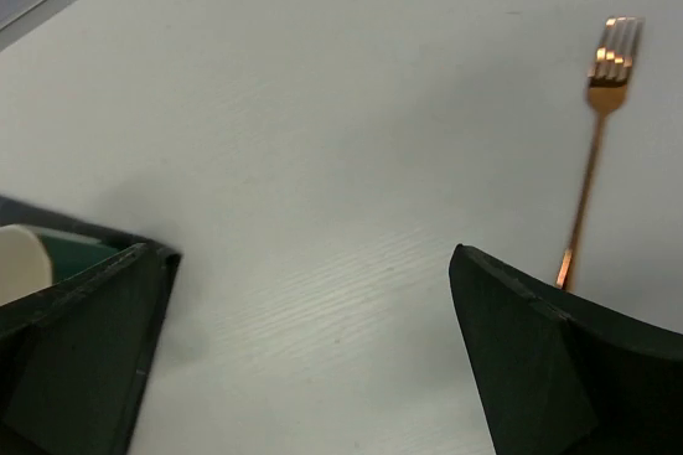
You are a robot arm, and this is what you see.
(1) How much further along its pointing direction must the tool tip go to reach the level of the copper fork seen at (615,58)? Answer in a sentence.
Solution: Along the tool axis, the copper fork seen at (615,58) sits beyond the tool tip by 0.185 metres.
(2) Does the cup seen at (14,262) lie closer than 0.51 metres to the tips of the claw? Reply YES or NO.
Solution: YES
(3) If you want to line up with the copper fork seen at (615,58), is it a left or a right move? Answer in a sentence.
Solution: In the photo, the copper fork seen at (615,58) is found to the right of the gripper.
